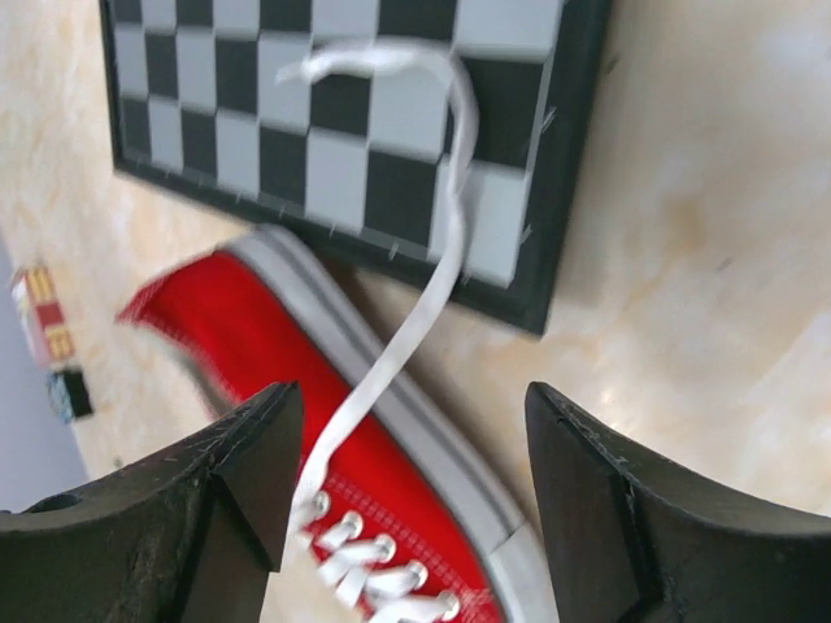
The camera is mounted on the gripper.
How should I move, left or right, to get my gripper in line with the white shoelace @ (377, 57)?
=> Left.
distance gripper fingertips→the shoe @ (422, 535), in centimetres?
=> About 9.6 centimeters.
how much further does the gripper need to advance to be level with the white shoelace @ (377, 57)
Measure in centimetres.
=> About 12.2 centimeters.
